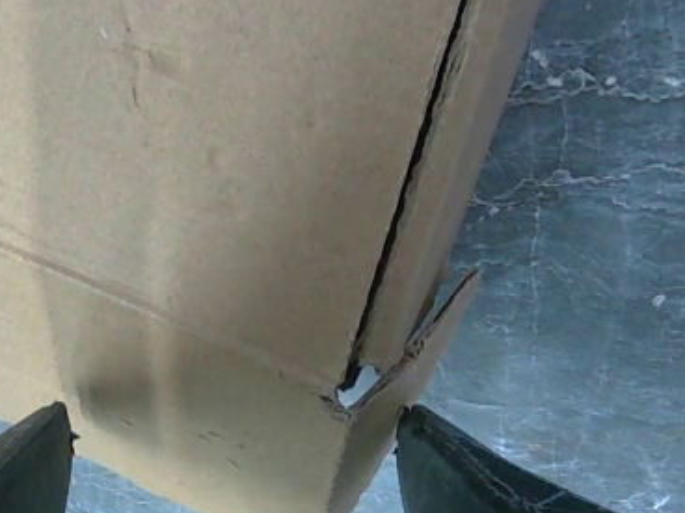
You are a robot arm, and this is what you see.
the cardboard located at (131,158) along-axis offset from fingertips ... 1 cm
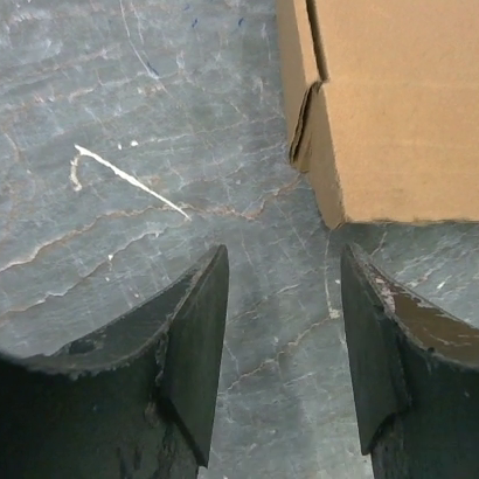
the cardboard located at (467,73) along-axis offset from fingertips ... 8 cm
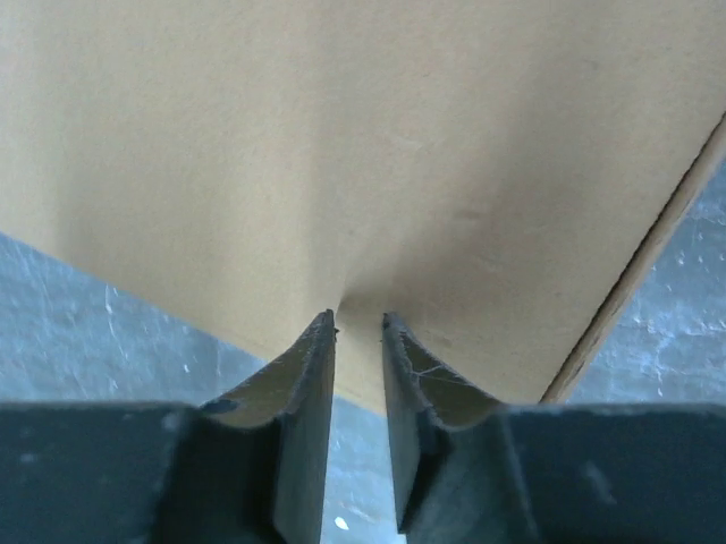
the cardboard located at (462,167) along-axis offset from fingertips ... 2 cm
